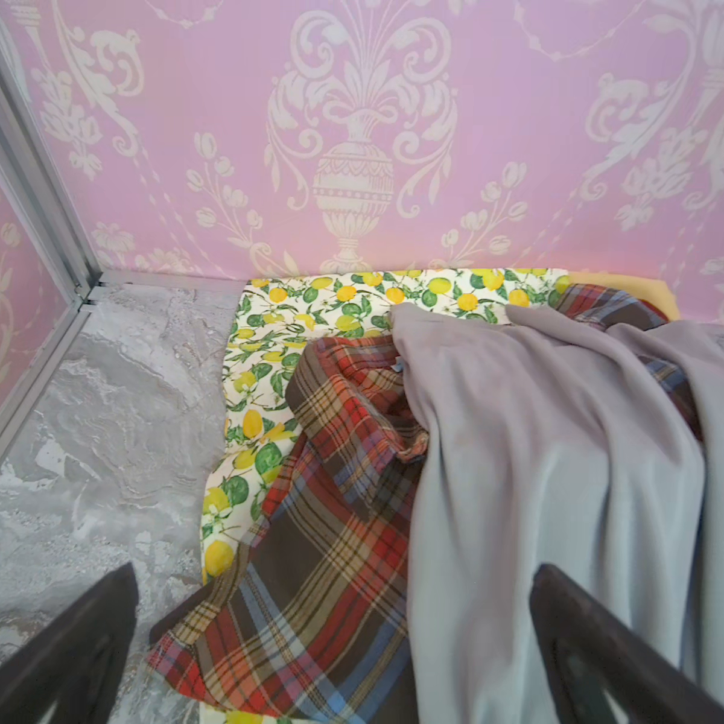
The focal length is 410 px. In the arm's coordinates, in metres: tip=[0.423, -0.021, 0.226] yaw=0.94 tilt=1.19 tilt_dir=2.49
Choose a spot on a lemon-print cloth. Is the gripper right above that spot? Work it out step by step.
Lemon-print cloth: at (299, 310)
Where the gripper would land: (307, 676)
Error right in the image ≈ -0.020 m
Error up in the image ≈ 0.306 m
Image right, in the arm's axes = (cos(yaw), sin(yaw)) = (cos(0.94), sin(0.94)) = (0.590, 0.808)
Image up, in the arm's axes = (-sin(yaw), cos(yaw)) = (-0.808, 0.590)
Move = error right × image right + error up × image up = -0.020 × (0.590, 0.808) + 0.306 × (-0.808, 0.590) = (-0.259, 0.164) m
New position = tip + move = (0.423, -0.021) + (-0.259, 0.164) = (0.164, 0.143) m
Distance to move = √((-0.259)² + 0.164²) = 0.307 m
Lined up (within 0.02 m)? 0.307 ≥ 0.02, so no
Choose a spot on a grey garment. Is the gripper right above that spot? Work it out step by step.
Grey garment: at (569, 473)
Where the gripper would land: (307, 676)
Error right in the image ≈ 0.127 m
Error up in the image ≈ 0.069 m
Image right, in the arm's axes = (cos(yaw), sin(yaw)) = (cos(0.94), sin(0.94)) = (0.590, 0.808)
Image up, in the arm's axes = (-sin(yaw), cos(yaw)) = (-0.808, 0.590)
Move = error right × image right + error up × image up = 0.127 × (0.590, 0.808) + 0.069 × (-0.808, 0.590) = (0.019, 0.143) m
New position = tip + move = (0.423, -0.021) + (0.019, 0.143) = (0.442, 0.122) m
Distance to move = √(0.019² + 0.143²) = 0.144 m
Lined up (within 0.02 m)? 0.144 ≥ 0.02, so no
